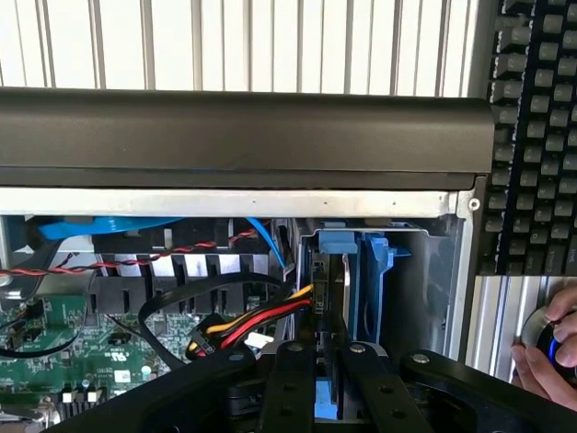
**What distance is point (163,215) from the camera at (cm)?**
14 centimeters

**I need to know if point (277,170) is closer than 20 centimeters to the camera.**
yes

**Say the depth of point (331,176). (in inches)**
6 inches

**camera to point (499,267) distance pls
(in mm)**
306 millimeters

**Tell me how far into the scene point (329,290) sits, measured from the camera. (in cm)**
17 centimeters

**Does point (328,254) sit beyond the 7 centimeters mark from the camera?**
yes

